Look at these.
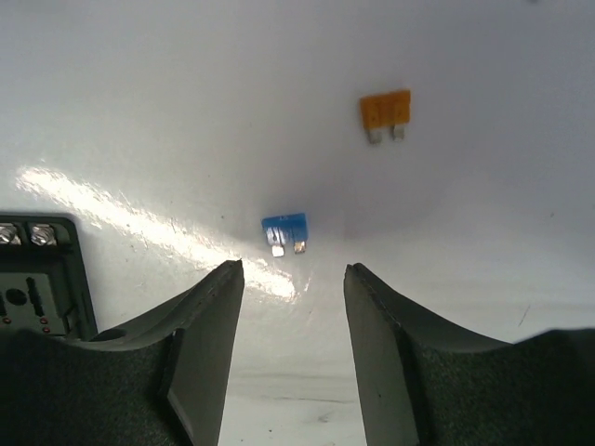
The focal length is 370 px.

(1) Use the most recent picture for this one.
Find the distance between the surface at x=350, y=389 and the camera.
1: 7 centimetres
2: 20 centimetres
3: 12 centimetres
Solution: 2
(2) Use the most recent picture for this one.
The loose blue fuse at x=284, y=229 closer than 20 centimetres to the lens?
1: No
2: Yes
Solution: 2
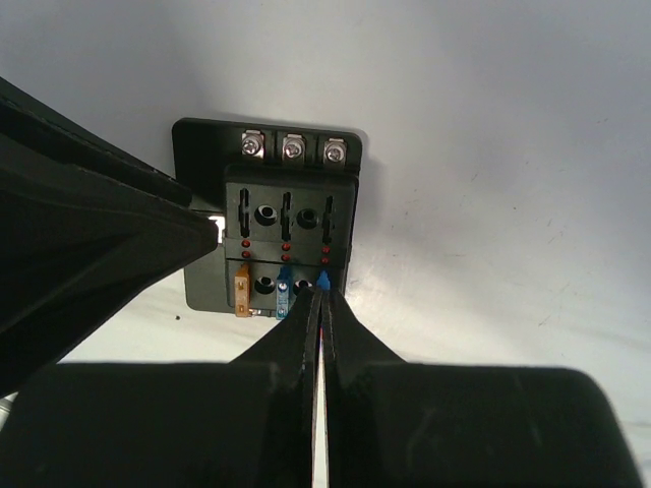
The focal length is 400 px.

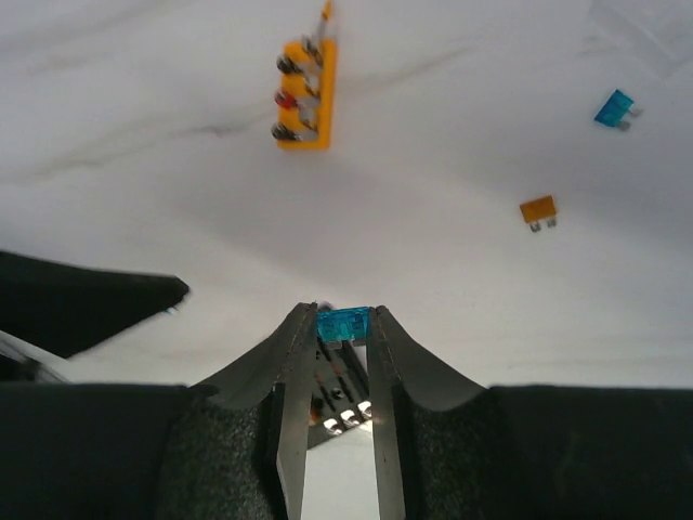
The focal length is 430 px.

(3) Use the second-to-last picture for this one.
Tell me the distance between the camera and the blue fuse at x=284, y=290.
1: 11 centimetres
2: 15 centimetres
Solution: 2
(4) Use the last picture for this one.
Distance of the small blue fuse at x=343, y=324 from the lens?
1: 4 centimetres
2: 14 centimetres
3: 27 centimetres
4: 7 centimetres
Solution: 2
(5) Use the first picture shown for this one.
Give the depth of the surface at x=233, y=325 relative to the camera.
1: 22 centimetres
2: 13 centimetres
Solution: 2
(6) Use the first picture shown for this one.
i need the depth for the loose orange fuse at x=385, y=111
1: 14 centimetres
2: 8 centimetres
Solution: 1
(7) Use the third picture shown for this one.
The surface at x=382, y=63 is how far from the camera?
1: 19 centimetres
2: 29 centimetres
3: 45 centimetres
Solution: 2
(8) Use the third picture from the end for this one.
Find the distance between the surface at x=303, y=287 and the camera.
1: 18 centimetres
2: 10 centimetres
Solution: 1
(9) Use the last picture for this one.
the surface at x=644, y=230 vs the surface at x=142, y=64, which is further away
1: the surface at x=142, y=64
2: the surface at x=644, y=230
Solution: 1
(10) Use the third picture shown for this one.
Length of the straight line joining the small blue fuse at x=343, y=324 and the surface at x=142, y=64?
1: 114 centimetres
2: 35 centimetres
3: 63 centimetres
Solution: 2
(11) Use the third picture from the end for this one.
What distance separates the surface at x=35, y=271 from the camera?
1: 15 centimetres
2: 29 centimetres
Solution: 1
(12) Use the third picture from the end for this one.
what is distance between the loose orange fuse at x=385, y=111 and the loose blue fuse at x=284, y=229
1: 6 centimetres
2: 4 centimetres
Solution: 1
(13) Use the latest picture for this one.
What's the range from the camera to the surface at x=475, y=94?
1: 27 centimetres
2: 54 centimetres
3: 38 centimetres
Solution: 1
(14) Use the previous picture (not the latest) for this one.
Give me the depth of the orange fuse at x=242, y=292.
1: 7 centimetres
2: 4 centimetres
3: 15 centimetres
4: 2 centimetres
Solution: 3
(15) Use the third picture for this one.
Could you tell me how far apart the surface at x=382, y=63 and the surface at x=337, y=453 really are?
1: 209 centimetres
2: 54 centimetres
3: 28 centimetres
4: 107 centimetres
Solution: 3
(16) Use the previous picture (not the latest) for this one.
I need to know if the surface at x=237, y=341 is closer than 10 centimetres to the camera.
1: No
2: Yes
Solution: 1
